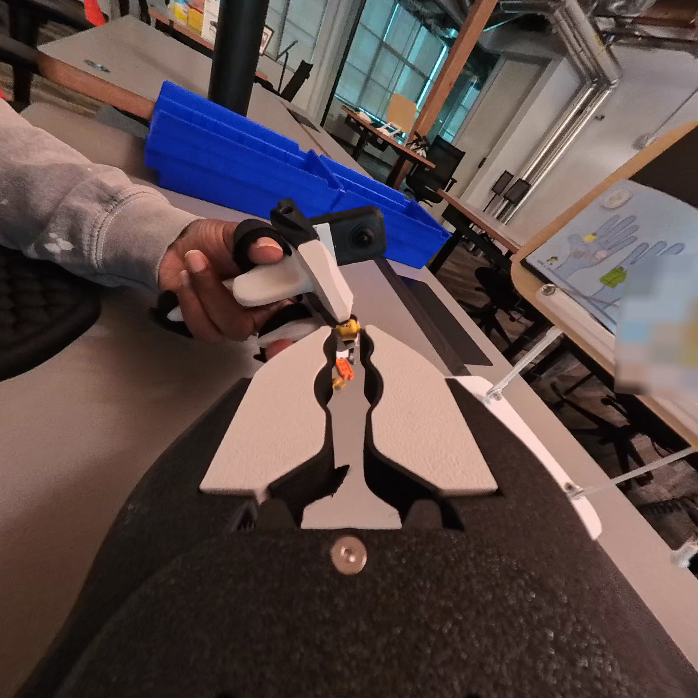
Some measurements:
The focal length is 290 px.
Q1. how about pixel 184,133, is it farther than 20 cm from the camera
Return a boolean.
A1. true

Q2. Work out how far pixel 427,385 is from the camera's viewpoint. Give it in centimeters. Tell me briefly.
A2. About 9.2 cm from the camera.

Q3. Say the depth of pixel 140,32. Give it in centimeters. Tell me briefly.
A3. The depth is 97.6 cm.

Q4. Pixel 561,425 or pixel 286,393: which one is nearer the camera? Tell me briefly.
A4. Pixel 286,393, I think.

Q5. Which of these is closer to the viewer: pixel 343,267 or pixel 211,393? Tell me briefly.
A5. It looks like pixel 211,393 is nearer.

